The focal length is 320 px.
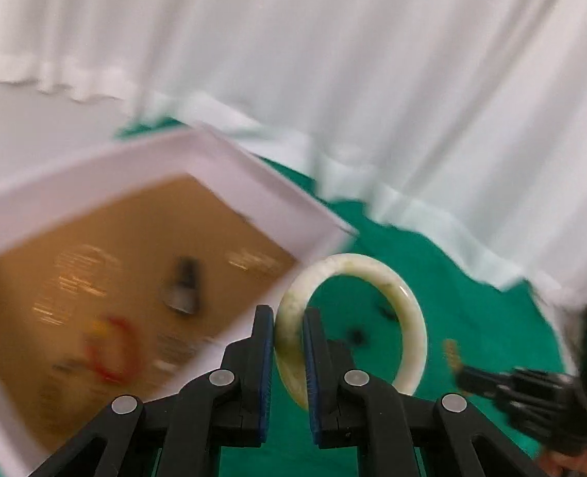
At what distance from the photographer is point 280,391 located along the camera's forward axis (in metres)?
0.34

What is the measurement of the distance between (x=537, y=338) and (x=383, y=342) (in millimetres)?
594

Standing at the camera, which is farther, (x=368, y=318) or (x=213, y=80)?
(x=213, y=80)

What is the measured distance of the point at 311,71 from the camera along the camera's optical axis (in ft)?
1.93

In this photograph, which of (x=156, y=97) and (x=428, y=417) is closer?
(x=428, y=417)

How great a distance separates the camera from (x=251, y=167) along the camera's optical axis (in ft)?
1.61

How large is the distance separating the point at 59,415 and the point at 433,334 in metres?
0.57

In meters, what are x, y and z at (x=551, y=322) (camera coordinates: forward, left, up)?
(0.753, -0.840, -0.276)

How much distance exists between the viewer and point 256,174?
490mm

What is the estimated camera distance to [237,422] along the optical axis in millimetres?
65

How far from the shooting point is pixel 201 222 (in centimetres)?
48.4

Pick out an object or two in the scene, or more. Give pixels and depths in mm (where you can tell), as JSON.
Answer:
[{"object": "green cloth", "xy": [442, 285], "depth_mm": 636}, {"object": "white box", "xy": [236, 162], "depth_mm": 500}, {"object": "pale jade bangle", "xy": [396, 301]}]

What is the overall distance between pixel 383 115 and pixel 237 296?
0.47m

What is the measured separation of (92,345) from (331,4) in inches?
26.60

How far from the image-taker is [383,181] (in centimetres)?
68.0

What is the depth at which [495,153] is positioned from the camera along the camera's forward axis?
2.003ft

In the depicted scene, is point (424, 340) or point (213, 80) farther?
point (213, 80)

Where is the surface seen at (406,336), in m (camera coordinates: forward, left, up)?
(0.135, -0.052, -0.045)
